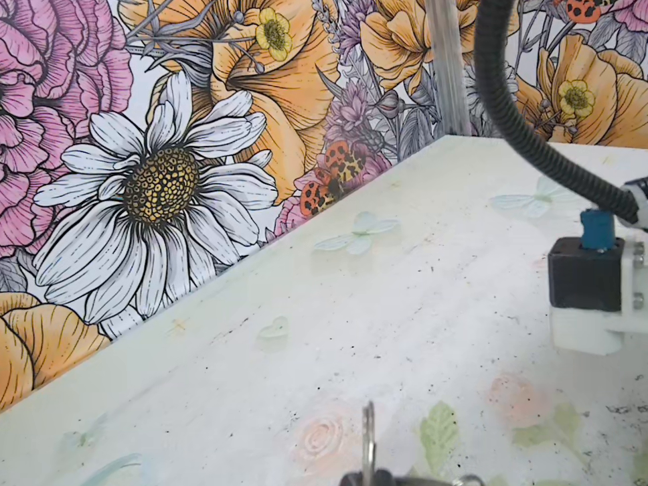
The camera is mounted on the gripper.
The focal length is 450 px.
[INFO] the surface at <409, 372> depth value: 38.3 centimetres
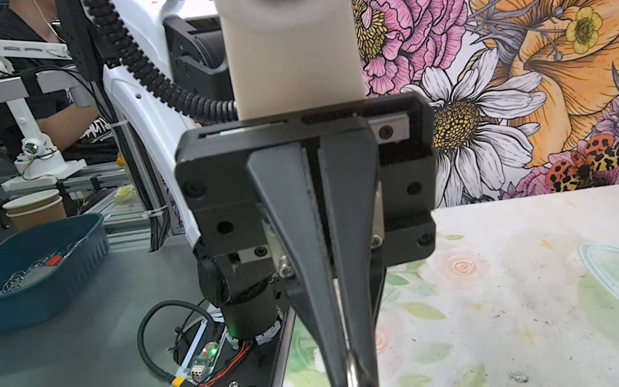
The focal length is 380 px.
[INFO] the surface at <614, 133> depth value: 64.6 centimetres
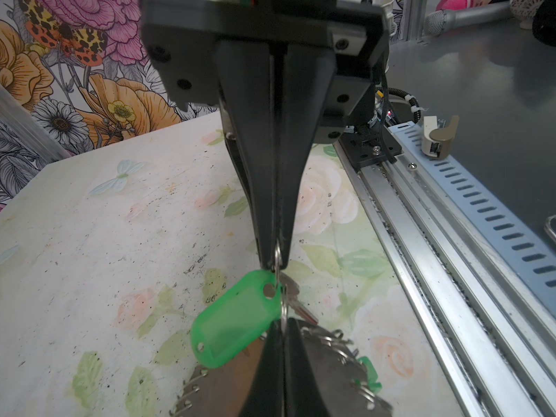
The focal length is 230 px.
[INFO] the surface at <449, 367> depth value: 17.2 centimetres
